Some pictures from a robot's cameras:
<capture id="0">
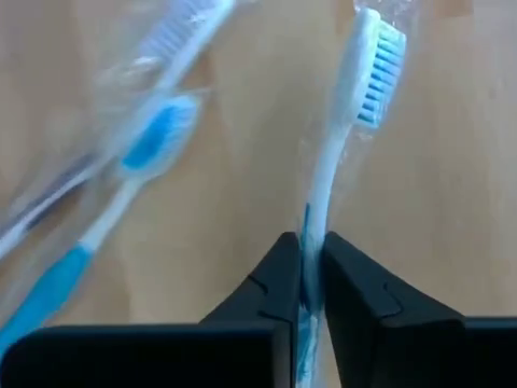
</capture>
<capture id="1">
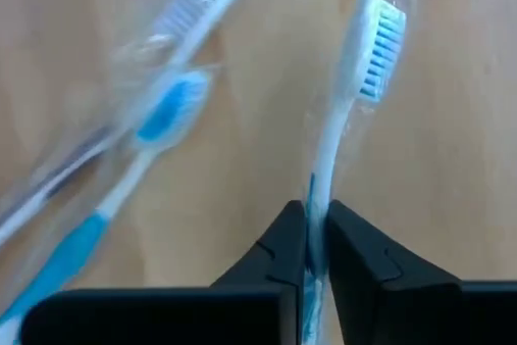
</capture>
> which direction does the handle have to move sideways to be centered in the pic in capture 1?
right
